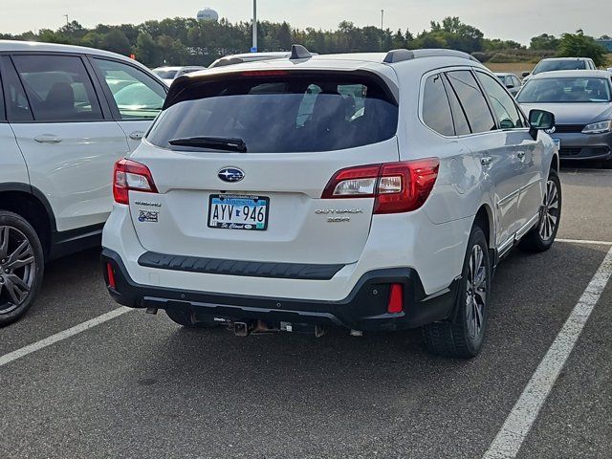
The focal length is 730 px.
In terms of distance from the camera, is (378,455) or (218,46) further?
(218,46)

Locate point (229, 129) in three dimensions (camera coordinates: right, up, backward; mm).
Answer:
(-390, 513, -3738)

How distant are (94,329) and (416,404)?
2319 mm

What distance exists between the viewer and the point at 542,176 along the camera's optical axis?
6.03m

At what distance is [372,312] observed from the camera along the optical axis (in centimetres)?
343

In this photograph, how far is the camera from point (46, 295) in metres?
5.70

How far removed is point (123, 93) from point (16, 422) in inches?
137

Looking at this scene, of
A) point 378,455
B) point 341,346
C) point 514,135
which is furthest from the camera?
point 514,135

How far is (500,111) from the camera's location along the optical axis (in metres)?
5.33

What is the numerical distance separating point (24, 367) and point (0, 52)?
2.36 m

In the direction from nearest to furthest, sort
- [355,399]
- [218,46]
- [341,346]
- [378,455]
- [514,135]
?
[378,455] < [355,399] < [341,346] < [514,135] < [218,46]

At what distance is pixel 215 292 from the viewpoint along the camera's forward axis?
3.59 meters

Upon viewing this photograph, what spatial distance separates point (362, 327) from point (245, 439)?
0.76m

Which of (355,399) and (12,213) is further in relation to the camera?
(12,213)

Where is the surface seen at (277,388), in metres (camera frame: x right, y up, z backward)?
(-0.15, -0.86, -3.93)

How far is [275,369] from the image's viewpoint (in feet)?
13.7

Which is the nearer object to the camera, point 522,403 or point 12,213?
point 522,403

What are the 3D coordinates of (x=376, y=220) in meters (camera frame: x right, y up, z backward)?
(0.33, 0.04, -3.38)

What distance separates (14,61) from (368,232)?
3.30 meters

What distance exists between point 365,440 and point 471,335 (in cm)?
114

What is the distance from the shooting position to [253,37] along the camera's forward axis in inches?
1313

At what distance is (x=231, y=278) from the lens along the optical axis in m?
3.55

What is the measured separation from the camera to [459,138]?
4.18 metres
